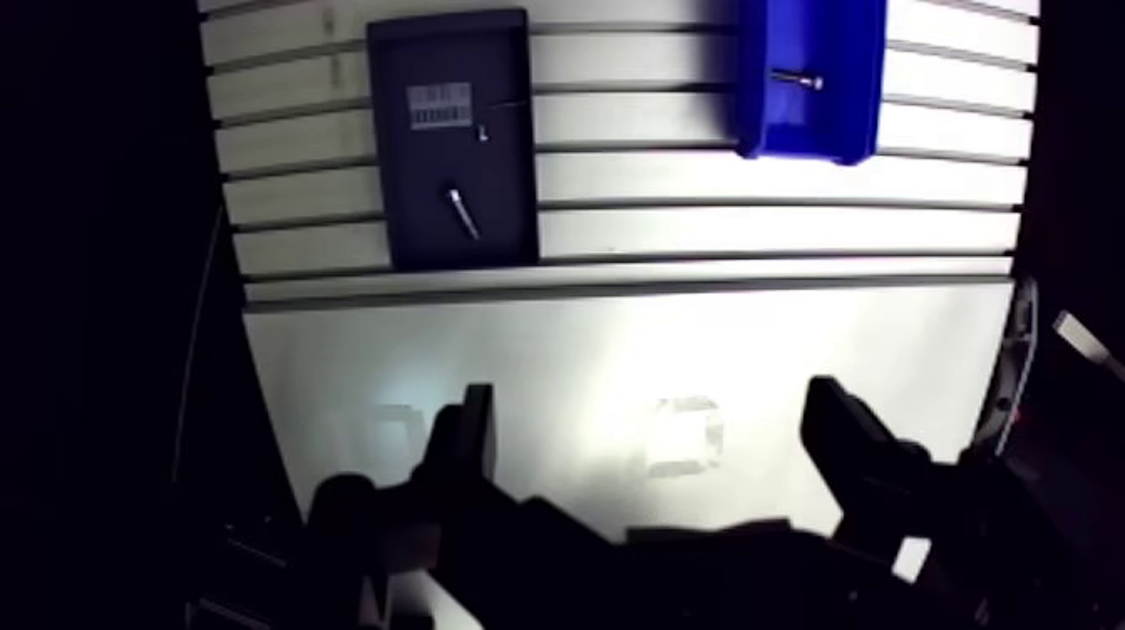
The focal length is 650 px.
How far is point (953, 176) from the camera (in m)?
0.520
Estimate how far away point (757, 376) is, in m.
0.597
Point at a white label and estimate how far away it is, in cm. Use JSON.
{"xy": [439, 108], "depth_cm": 49.8}
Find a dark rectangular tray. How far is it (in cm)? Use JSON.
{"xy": [501, 227], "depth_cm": 54.1}
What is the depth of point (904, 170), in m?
0.519
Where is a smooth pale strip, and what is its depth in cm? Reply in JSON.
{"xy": [553, 361], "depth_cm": 59.0}
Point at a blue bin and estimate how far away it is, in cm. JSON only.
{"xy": [757, 103], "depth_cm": 44.3}
